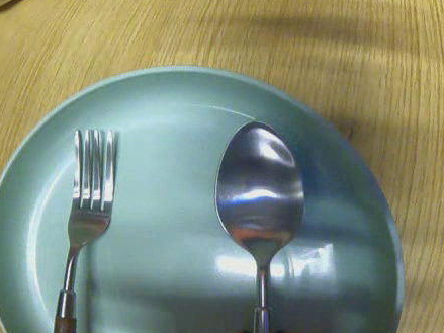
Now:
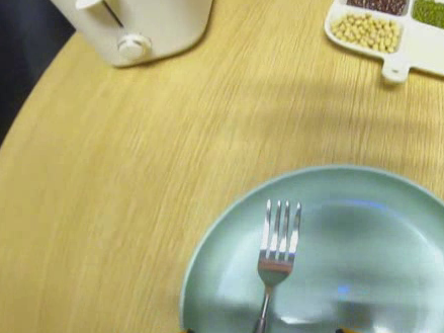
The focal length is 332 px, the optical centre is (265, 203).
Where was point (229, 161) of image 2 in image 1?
[53, 91]
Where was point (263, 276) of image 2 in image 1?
[72, 234]
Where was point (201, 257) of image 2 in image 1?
out of view
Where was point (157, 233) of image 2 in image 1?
out of view
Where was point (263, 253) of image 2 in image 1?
[71, 202]
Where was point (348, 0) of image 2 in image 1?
out of view
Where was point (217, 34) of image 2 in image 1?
out of view
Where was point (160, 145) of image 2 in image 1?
out of view
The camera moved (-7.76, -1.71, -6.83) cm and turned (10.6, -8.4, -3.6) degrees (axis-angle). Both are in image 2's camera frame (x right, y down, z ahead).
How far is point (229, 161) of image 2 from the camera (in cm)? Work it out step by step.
Match in image 1: (53, 91)
Lens distortion: too large to triangulate
Depth by eye ≈ 27.6 cm
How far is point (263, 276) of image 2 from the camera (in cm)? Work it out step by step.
Match in image 1: (72, 234)
Lens distortion: too large to triangulate
Depth by eye ≈ 22.7 cm
